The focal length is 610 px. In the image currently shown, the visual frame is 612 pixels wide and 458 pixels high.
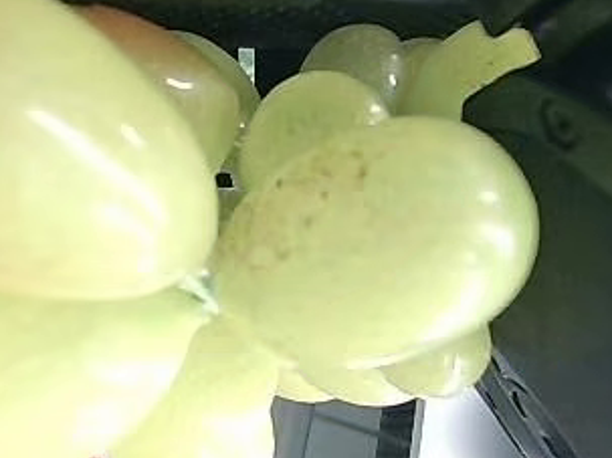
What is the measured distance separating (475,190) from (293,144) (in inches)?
1.05

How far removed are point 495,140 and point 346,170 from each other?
2.0 centimetres

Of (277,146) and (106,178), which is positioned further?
(277,146)

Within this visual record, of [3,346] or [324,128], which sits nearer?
[3,346]

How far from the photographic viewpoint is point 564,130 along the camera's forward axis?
0.215ft

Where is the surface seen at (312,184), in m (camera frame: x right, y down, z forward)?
(0.001, -0.005, 0.065)

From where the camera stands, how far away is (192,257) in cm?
6.1

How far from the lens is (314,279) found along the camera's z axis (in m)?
0.064

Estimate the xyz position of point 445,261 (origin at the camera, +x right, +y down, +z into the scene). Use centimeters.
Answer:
(1.4, 0.3, 6.2)

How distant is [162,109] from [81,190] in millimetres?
13

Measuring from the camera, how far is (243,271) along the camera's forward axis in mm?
66

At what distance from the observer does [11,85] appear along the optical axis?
4.5 centimetres

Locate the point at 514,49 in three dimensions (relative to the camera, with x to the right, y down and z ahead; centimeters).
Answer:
(2.6, -2.3, 8.0)

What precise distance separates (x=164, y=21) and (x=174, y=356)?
0.040 metres

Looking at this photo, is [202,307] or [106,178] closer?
[106,178]

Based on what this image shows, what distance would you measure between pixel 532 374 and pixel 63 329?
5.8 centimetres

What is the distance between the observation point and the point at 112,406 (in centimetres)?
6.2

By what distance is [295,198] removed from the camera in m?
0.065

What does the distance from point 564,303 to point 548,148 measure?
0.018m

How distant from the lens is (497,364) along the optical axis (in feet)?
0.298

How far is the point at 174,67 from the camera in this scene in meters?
0.069
